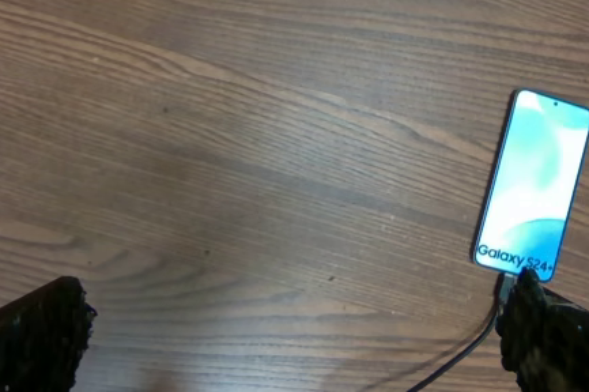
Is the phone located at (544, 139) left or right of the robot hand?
right

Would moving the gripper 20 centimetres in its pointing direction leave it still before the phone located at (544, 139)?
yes

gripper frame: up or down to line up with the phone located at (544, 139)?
down

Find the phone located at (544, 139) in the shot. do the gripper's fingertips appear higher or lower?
lower

